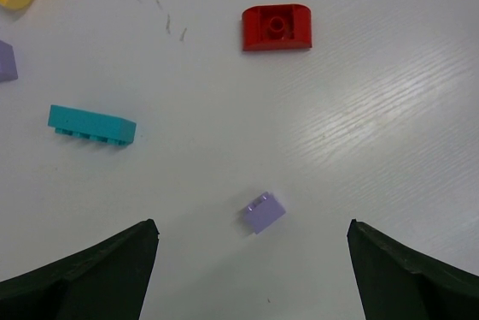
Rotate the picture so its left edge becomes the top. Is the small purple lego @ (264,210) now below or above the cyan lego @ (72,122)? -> Below
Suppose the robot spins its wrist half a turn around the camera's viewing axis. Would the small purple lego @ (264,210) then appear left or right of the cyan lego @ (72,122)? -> Left
